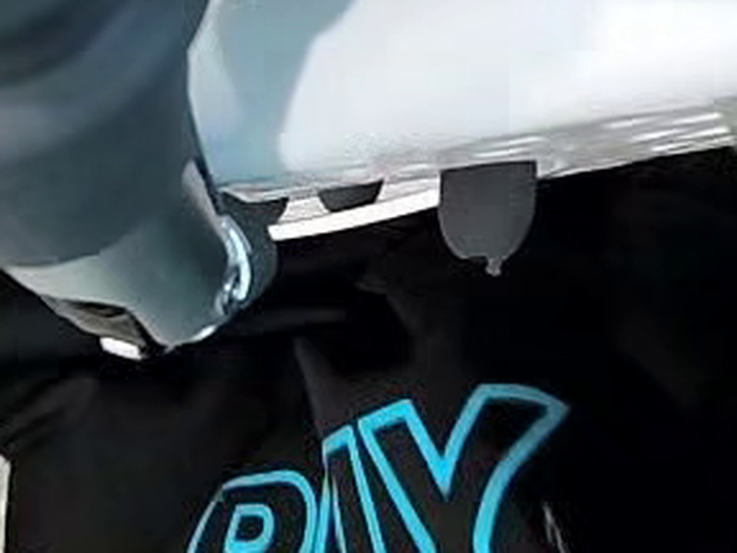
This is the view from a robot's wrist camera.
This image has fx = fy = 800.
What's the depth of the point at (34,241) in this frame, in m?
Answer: 0.066 m
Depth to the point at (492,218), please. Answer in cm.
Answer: 12.5 cm
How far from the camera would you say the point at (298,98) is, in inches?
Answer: 3.6 in
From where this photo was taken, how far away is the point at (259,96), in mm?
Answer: 91 mm
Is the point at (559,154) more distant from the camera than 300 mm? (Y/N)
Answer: N
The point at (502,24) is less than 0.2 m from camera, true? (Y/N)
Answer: Y
